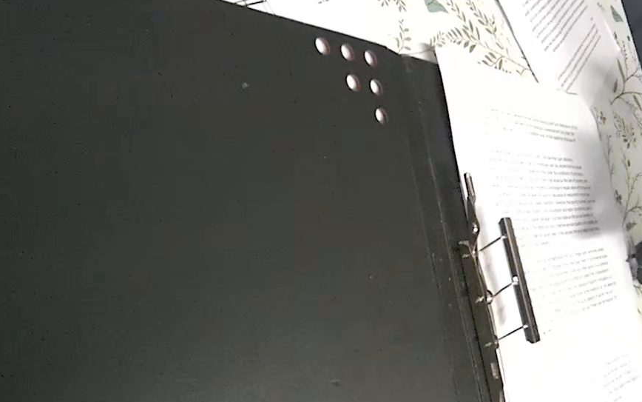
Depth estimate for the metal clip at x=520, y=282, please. 26.2 centimeters
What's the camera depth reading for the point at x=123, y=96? 19.5 centimeters
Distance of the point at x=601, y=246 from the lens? 38.1 centimeters
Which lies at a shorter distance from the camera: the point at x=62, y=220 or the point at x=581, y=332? the point at x=62, y=220
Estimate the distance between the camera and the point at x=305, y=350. 20.1 centimeters
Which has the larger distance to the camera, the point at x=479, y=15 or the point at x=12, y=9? the point at x=479, y=15
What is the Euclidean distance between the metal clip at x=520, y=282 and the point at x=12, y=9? 24.0 centimeters
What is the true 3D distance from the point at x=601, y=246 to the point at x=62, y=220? 37.7 centimeters
